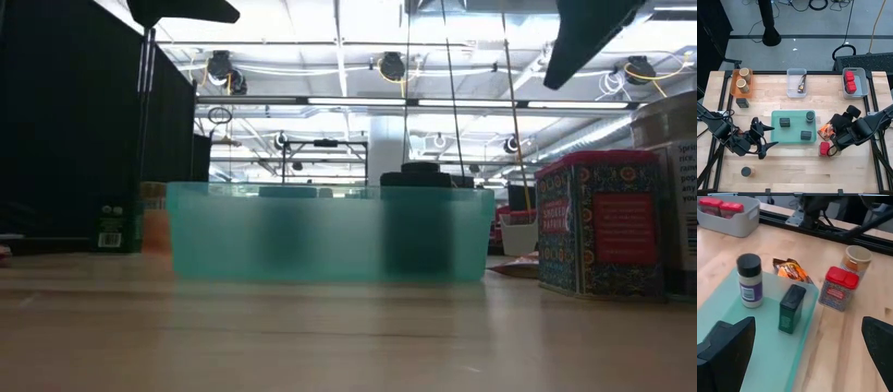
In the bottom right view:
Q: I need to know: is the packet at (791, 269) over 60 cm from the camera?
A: no
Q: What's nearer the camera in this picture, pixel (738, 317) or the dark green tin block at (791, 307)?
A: dark green tin block at (791, 307)
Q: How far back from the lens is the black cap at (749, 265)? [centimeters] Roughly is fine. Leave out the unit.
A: 31
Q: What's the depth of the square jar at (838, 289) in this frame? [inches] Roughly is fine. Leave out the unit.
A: 14
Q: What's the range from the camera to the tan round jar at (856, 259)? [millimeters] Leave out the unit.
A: 358
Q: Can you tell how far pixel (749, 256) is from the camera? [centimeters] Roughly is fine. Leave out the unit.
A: 32
